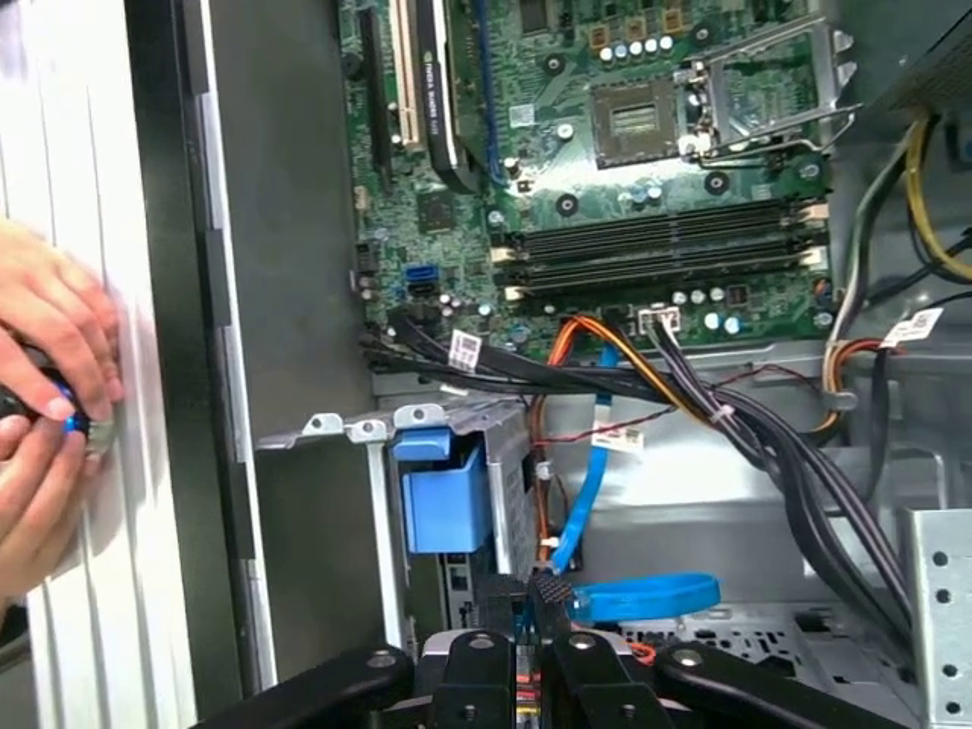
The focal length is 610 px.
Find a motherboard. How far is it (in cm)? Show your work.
Position in the image: (562, 158)
Edge pixels: (354, 178), (828, 178)
Size in pixels = 828 − 354 = 474 px
True size ≈ 24.7 cm
Distance = focal length × true size / size in pixels = 610 × 24.7 / 474 = 31.8 cm
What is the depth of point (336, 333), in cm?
30.1
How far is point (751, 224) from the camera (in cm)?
29.1
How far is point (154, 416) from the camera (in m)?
0.402
